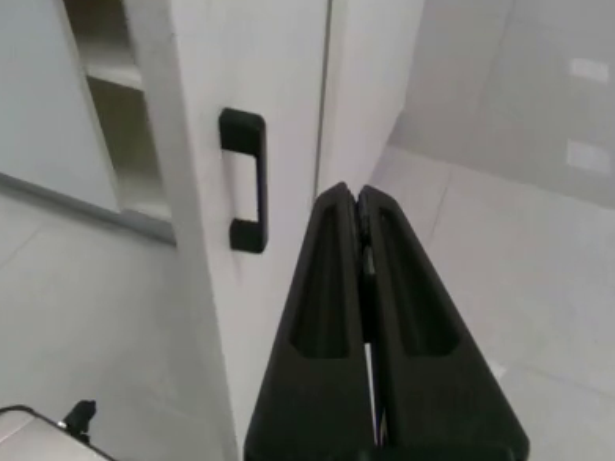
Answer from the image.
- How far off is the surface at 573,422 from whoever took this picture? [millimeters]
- 844mm
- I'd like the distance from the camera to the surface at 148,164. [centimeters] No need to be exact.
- 104cm
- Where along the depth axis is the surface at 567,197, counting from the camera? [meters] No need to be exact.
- 1.15m
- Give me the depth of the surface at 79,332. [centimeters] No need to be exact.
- 93cm
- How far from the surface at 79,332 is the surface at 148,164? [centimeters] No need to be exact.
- 34cm
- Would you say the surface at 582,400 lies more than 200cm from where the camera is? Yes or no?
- no
